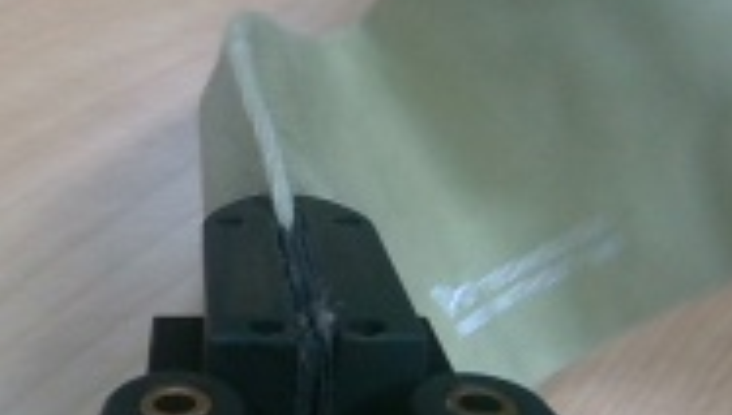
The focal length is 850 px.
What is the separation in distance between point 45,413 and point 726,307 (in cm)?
14.0

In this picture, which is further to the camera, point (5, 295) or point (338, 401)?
point (5, 295)

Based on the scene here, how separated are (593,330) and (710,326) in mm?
31

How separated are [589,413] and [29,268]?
4.38 inches

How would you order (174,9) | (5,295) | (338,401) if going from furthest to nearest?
1. (174,9)
2. (5,295)
3. (338,401)

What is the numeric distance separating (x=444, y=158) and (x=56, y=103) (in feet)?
0.27

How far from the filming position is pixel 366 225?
0.10 m

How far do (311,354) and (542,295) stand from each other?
99 millimetres

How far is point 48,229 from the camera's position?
16.1cm

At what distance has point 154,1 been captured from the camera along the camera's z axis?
197mm

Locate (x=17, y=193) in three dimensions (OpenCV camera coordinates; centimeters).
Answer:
(-7.0, -0.3, 16.3)

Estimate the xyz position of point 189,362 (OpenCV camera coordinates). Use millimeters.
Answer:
(-18, 16, 87)

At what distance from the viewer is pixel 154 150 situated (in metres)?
0.18

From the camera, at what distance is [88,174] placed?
0.17 m

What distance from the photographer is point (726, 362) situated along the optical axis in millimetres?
185

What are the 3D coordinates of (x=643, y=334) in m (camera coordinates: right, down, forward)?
(0.055, 0.026, 0.184)

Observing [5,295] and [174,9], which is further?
[174,9]

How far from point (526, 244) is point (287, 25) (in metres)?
0.08

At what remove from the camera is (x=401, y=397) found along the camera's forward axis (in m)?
0.08

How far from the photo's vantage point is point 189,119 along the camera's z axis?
0.18 meters

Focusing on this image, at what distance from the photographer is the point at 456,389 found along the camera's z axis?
0.08 meters

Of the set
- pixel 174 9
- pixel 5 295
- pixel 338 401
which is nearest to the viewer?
pixel 338 401
